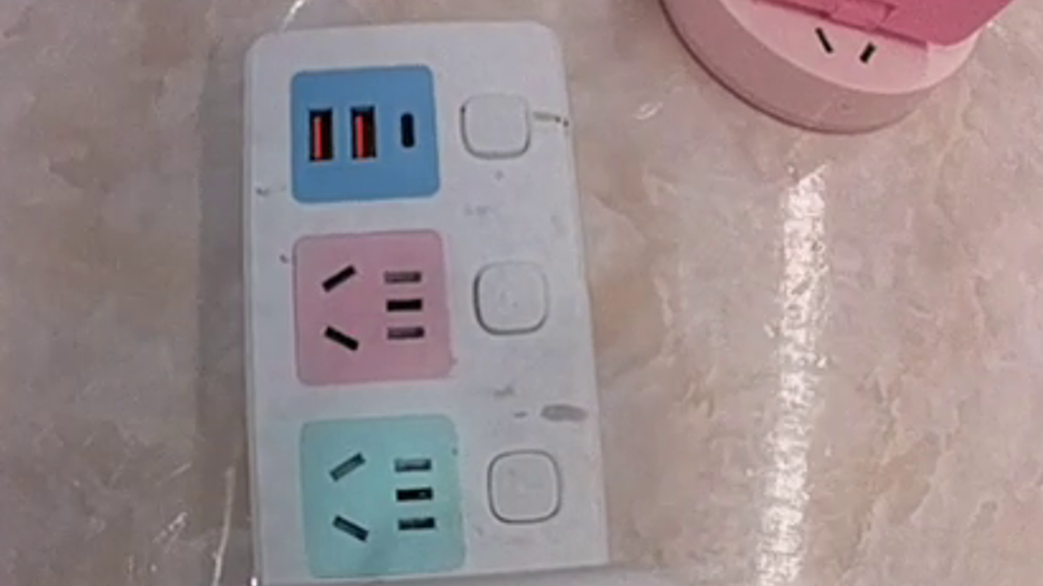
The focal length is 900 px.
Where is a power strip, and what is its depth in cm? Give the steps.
Pixel: (425, 435)
Endpoints: (246, 310), (586, 290)
Apparent size = sqrt((586 - 246)**2 + (310 - 290)**2) = 341 px
Real size ~ 7.6 cm
Distance = focal length * real size / apparent size = 900 * 7.6 / 341 = 20.1 cm
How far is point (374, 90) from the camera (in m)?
0.205
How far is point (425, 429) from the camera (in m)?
0.193
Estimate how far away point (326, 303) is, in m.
0.197
